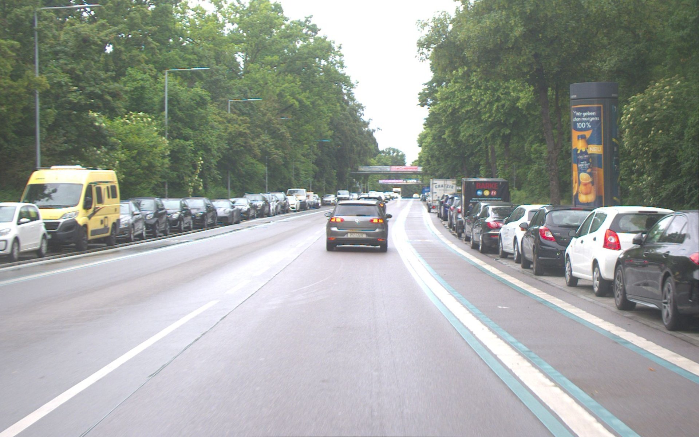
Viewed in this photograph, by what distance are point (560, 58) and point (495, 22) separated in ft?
11.2

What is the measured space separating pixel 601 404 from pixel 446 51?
35233mm

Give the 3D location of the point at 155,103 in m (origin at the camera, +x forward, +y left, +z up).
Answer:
(70.87, 10.89, 6.26)

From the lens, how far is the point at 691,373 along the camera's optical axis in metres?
11.3

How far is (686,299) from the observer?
1445cm

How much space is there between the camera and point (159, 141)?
6001 cm

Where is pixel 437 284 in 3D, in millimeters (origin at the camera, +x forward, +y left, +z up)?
(22677, -1645, -1271)

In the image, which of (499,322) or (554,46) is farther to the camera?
(554,46)

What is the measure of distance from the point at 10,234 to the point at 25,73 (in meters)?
14.9

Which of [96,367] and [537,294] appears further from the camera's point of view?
[537,294]

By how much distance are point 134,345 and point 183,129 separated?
5650 cm

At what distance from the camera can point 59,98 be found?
151 feet

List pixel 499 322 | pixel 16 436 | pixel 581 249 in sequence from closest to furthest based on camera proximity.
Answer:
1. pixel 16 436
2. pixel 499 322
3. pixel 581 249

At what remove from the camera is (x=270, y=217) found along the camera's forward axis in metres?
74.0

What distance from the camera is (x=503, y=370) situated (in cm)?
1133

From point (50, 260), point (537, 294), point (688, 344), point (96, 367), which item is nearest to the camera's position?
point (96, 367)

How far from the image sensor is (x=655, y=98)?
168 feet

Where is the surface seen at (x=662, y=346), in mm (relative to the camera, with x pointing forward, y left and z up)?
(13493, -3410, -1420)

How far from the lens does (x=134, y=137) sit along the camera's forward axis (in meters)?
59.5

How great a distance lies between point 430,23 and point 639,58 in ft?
46.4

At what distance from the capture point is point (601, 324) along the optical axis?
51.8 feet

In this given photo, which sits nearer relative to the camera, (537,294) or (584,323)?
(584,323)

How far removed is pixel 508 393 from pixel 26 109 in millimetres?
35402
